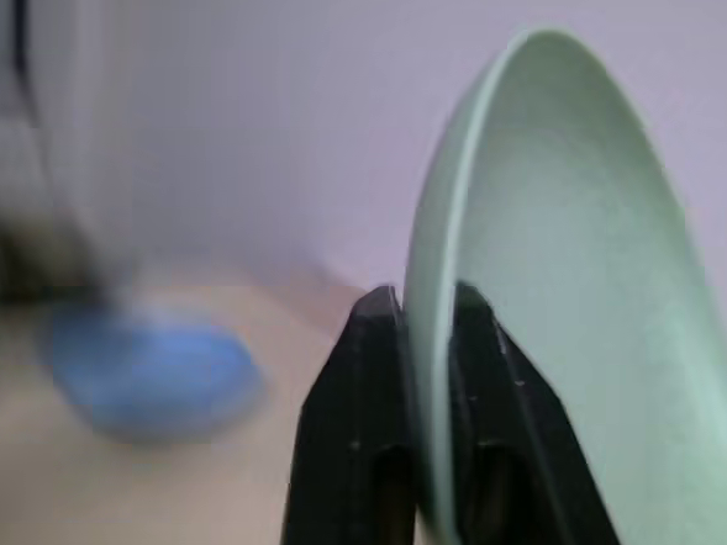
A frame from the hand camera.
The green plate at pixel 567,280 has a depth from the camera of fifteen centimetres.
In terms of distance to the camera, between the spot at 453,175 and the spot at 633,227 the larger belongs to the spot at 633,227.
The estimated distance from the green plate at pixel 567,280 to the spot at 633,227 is five centimetres.
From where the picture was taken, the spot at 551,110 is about fourteen centimetres away.
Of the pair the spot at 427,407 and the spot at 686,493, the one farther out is the spot at 686,493.
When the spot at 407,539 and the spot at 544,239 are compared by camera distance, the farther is the spot at 544,239.
